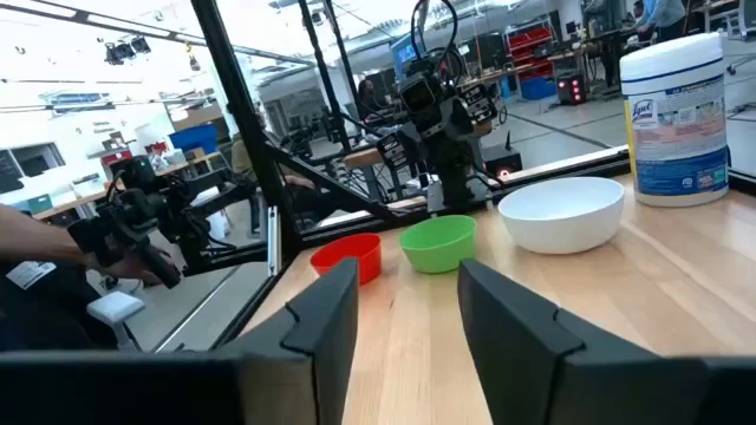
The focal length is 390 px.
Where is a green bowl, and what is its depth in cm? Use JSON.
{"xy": [431, 236], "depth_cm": 62.2}
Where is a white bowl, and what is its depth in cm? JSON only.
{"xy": [558, 220], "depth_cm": 46.3}
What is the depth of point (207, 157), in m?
4.588
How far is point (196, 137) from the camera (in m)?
4.530
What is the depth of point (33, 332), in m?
1.092
